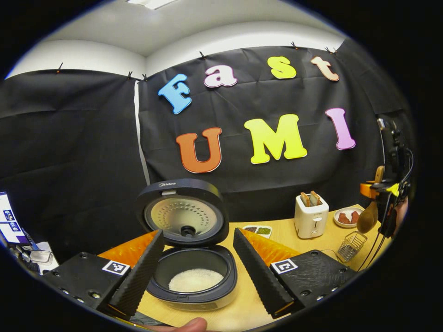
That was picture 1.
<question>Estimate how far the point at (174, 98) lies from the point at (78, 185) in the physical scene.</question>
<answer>roughly 89.8 cm</answer>
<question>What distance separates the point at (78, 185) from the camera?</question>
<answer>roughly 51.2 cm</answer>
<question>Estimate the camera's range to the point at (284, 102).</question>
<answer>roughly 72.9 cm</answer>
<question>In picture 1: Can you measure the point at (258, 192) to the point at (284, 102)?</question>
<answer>roughly 60.7 cm</answer>
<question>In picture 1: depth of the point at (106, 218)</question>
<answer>roughly 63.8 cm</answer>
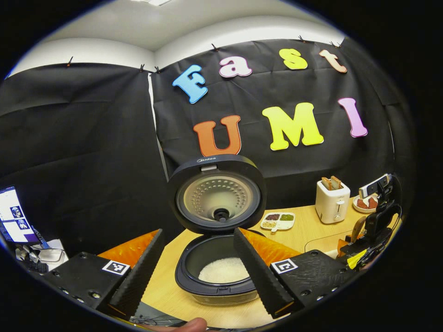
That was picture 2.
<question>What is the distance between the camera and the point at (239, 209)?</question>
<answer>roughly 33.5 cm</answer>
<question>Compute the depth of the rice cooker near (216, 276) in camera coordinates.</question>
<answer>roughly 27.6 cm</answer>
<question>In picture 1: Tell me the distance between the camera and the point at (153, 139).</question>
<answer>roughly 94.0 cm</answer>
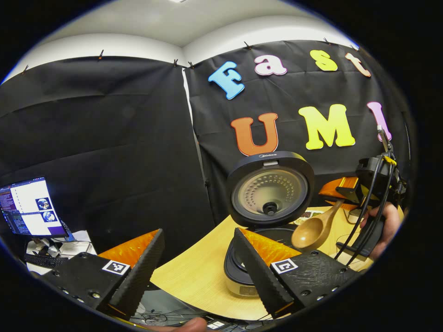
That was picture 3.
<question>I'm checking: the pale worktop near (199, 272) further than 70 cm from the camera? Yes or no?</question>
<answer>no</answer>
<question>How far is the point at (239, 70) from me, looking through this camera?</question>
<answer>roughly 85.3 cm</answer>
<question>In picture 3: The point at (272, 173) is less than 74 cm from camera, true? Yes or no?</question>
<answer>yes</answer>
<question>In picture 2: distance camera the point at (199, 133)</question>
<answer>roughly 91.5 cm</answer>
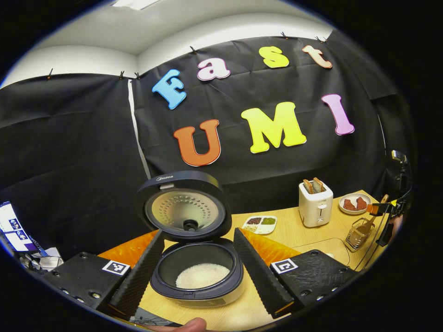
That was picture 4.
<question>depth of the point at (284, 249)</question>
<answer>roughly 9.1 cm</answer>
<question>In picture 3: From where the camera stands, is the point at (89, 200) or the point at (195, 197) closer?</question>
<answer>the point at (89, 200)</answer>
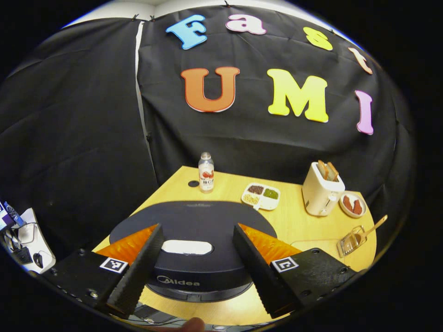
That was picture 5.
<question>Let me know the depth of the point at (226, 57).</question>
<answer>roughly 55.6 cm</answer>
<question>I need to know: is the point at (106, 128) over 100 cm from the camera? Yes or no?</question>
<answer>no</answer>
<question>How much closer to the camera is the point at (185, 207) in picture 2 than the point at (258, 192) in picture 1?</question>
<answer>46.9 cm</answer>
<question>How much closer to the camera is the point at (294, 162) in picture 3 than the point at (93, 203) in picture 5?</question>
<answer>32.4 cm</answer>
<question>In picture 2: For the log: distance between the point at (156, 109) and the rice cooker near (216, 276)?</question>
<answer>roughly 116.2 cm</answer>
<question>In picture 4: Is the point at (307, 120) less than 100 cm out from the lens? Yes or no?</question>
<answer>yes</answer>
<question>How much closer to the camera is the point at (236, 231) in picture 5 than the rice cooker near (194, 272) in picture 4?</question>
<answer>15.6 cm</answer>
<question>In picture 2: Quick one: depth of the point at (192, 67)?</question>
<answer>roughly 85.5 cm</answer>
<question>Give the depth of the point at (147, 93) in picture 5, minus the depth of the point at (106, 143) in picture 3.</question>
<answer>11.0 cm</answer>
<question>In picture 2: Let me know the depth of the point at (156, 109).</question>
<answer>roughly 95.7 cm</answer>
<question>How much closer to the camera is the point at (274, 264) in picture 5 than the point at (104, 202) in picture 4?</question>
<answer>57.7 cm</answer>
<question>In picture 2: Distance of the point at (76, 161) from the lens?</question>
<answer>roughly 47.6 cm</answer>
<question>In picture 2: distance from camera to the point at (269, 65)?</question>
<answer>roughly 70.3 cm</answer>
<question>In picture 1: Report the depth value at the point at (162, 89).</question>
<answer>roughly 91.3 cm</answer>
